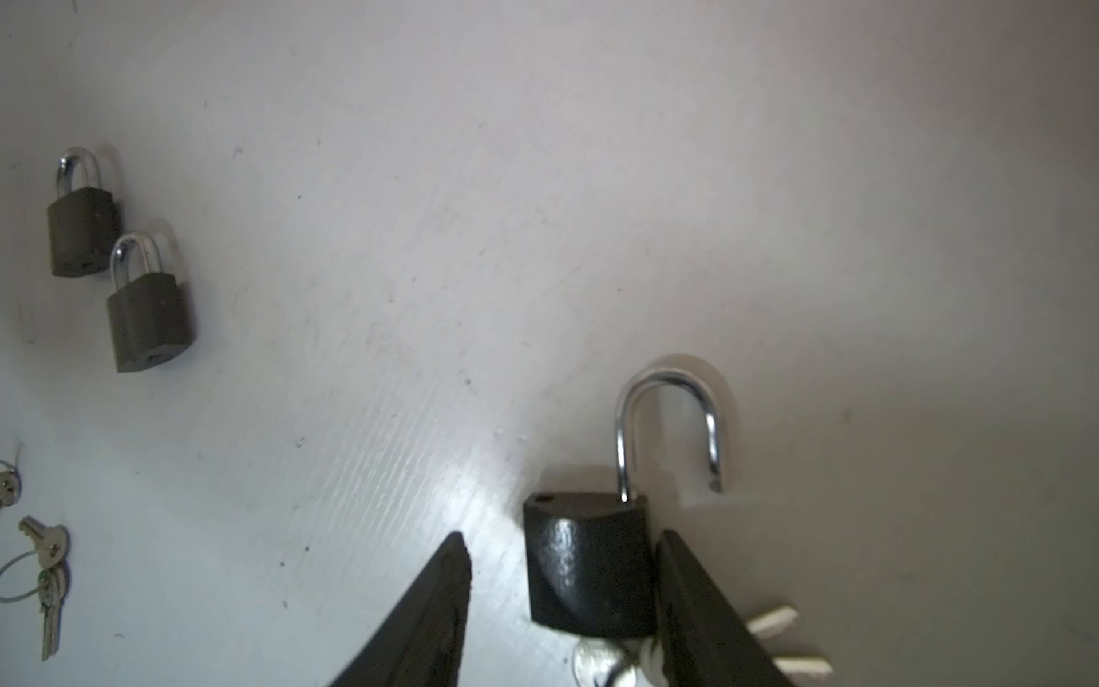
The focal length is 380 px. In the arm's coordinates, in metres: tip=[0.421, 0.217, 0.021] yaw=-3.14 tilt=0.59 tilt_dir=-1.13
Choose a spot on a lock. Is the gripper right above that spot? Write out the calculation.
Lock: at (589, 547)
Going straight down, the gripper lands at: (559, 554)
Gap right in the image ≈ 0.008 m
Gap up in the image ≈ 0.003 m
Image right, in the arm's axes = (cos(yaw), sin(yaw)) = (cos(-3.14), sin(-3.14)) = (-1.000, -0.002)
Image up, in the arm's axes = (-sin(yaw), cos(yaw)) = (0.002, -1.000)
Move = gap right · image right + gap up · image up = 0.008 · (-1.000, -0.002) + 0.003 · (0.002, -1.000) = (-0.008, -0.003) m
Goal = tip + move = (0.421, 0.217) + (-0.008, -0.003) = (0.413, 0.214) m
Distance to move = √((-0.008)² + (-0.003)²) = 0.009 m
Lined up (within 0.02 m)? 0.009 < 0.02, so yes
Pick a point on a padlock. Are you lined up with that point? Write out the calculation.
Padlock: at (150, 323)
Going straight down, the gripper lands at: (559, 554)
Gap right in the image ≈ -0.162 m
Gap up in the image ≈ 0.058 m
Image right, in the arm's axes = (cos(yaw), sin(yaw)) = (cos(-3.14), sin(-3.14)) = (-1.000, -0.002)
Image up, in the arm's axes = (-sin(yaw), cos(yaw)) = (0.002, -1.000)
Move = gap right · image right + gap up · image up = -0.162 · (-1.000, -0.002) + 0.058 · (0.002, -1.000) = (0.162, -0.058) m
Goal = tip + move = (0.421, 0.217) + (0.162, -0.058) = (0.583, 0.159) m
Distance to move = √(0.162² + (-0.058)²) = 0.172 m
Lined up (within 0.02 m)? 0.172 ≥ 0.02, so no
